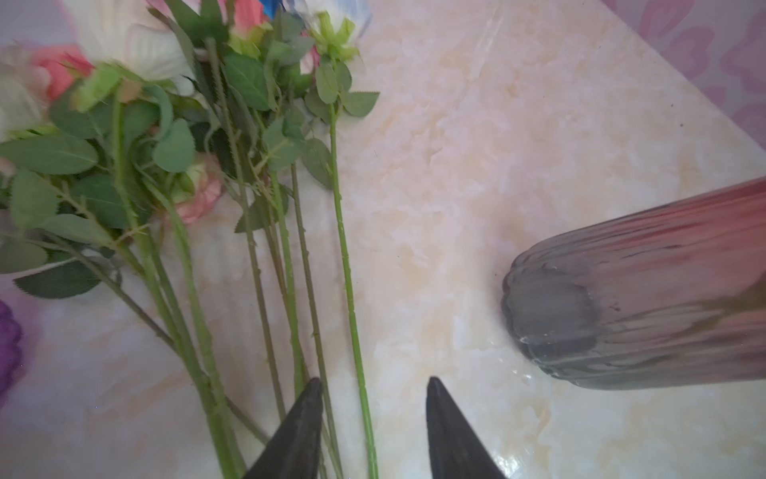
> Fill the blank with right or left so the sentence is incorrect for the camera view: 'The gripper is not to the ___ of the pink bloom at [57, 58].'
right
> With a left-right mirroring error, which side of the gripper would the pink bloom at [57, 58] show up on in the camera image, left or right?
right
> Reading the picture as a north-up map, is the pink bloom at [57, 58] further north than the long green stem at [312, 310]?
yes
